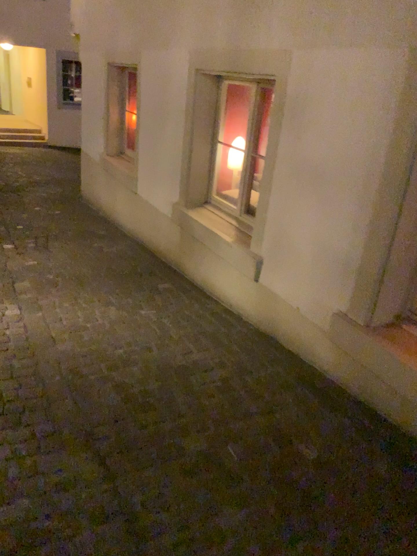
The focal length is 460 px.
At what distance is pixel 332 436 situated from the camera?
6.32 ft

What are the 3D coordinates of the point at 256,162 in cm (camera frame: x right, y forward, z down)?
(34, 324, -76)

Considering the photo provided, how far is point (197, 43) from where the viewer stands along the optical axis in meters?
3.38

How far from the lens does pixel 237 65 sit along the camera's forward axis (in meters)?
2.94

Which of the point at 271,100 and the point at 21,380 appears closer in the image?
the point at 21,380

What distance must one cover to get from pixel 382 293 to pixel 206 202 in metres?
2.02

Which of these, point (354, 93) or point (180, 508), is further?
point (354, 93)

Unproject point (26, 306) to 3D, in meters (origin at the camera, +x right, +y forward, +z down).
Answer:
(-1.24, 3.15, 0.23)

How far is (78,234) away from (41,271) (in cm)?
115

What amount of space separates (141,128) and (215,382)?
298 cm

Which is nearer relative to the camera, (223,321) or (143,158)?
(223,321)

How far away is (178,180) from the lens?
3.81 meters

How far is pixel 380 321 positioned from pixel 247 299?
3.29 ft

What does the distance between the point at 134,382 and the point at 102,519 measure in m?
0.82

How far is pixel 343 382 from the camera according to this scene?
229 centimetres

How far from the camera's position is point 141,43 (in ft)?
14.3

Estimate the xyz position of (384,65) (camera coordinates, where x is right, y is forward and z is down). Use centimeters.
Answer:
(73, 191, -85)

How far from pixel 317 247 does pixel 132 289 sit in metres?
1.61

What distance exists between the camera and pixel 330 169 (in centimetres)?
225

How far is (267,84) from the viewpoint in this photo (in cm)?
298

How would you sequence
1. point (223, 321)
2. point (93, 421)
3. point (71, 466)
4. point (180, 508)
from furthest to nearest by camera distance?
1. point (223, 321)
2. point (93, 421)
3. point (71, 466)
4. point (180, 508)

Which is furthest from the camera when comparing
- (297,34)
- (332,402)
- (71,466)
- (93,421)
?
(297,34)

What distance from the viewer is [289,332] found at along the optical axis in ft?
8.71
